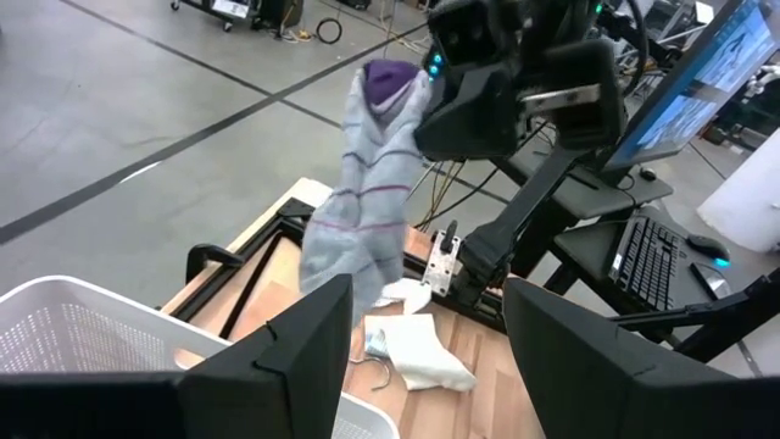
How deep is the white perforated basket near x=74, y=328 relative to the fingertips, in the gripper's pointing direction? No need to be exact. Around 9 inches
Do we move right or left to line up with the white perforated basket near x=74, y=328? Left
